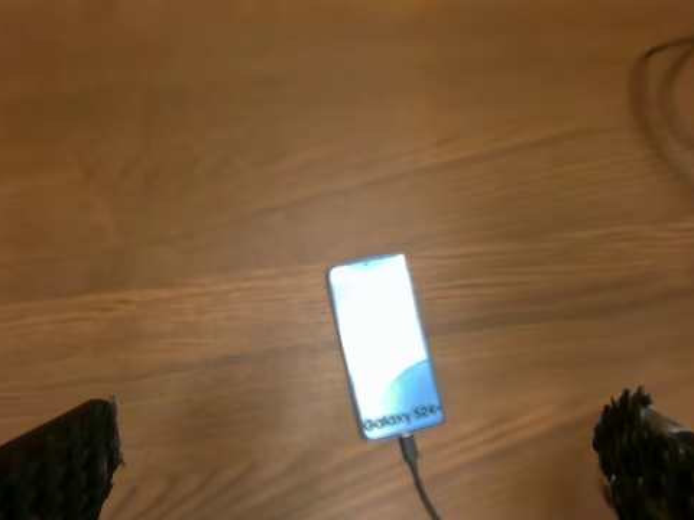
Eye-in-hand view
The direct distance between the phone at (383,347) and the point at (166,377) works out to 190 mm.
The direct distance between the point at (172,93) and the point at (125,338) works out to 245 mm.
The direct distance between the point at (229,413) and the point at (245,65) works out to 345 mm.
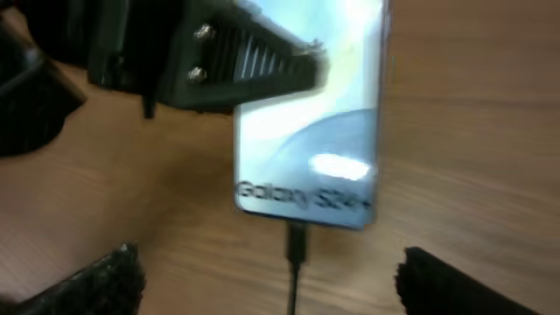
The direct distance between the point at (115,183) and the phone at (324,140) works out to 425 mm.
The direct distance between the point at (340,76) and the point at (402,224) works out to 243 mm.
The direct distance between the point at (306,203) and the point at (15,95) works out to 164 mm.
